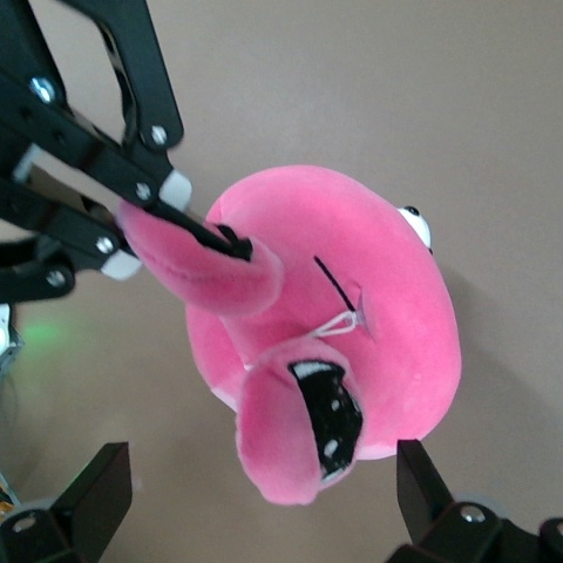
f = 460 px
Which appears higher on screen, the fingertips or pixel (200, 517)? the fingertips
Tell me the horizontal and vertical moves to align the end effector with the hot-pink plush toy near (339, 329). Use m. right 0.030 meters / up 0.037 meters
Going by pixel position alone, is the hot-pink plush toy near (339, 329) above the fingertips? yes
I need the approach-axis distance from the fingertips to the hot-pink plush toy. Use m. about 0.031 meters
